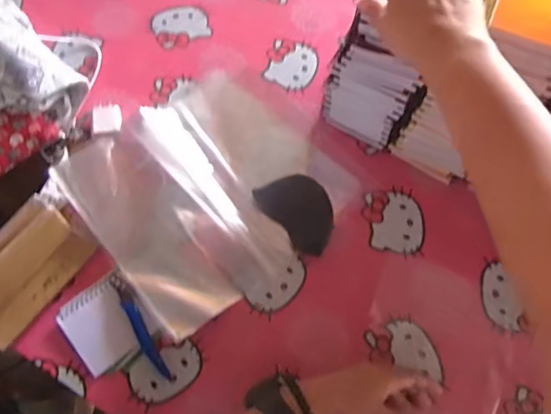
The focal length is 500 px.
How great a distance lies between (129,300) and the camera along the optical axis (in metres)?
0.547

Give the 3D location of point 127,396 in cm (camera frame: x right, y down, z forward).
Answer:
(-15.7, 20.0, 52.0)

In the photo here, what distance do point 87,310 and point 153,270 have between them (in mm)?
84

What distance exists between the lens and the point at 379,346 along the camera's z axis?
0.557 m

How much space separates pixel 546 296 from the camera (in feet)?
0.962

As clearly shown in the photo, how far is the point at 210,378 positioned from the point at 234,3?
0.521m

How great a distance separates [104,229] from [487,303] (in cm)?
44.3

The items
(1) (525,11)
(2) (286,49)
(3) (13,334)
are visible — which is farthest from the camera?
(2) (286,49)

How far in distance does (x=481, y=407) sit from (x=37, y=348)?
47.9 centimetres

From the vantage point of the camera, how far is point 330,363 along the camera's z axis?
1.788 feet

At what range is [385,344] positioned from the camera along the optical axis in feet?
1.833

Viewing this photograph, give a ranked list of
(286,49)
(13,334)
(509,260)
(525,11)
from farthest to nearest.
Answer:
(286,49), (13,334), (525,11), (509,260)

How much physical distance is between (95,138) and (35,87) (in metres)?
0.087

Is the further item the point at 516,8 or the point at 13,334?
the point at 13,334

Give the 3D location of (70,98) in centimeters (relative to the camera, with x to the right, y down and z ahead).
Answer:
(-25.9, -13.7, 62.0)

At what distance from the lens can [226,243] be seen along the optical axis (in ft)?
1.934

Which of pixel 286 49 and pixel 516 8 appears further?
pixel 286 49

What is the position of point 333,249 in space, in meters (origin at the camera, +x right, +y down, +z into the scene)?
(0.067, 0.050, 0.589)

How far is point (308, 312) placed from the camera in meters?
0.565

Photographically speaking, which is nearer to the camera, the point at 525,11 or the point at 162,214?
the point at 525,11

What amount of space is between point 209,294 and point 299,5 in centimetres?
44.6

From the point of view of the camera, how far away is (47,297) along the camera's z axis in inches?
21.38

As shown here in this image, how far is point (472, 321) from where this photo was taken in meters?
0.566
